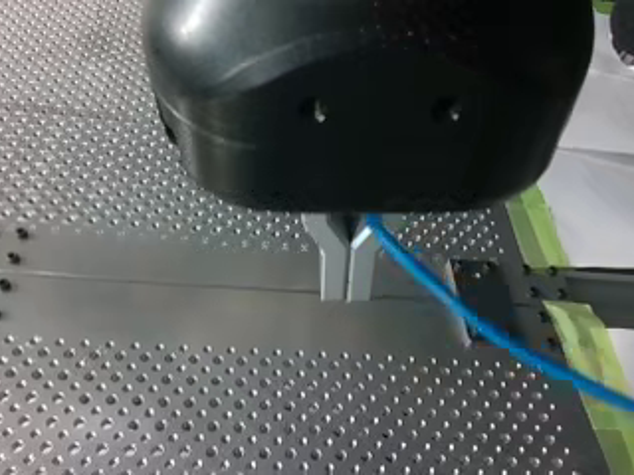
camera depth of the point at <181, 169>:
65.2 centimeters
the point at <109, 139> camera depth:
66.4 centimeters
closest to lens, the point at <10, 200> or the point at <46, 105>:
the point at <10, 200>
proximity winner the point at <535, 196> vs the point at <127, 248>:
the point at <127, 248>
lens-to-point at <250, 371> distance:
50.3 centimeters
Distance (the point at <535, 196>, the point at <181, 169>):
40.8 centimeters
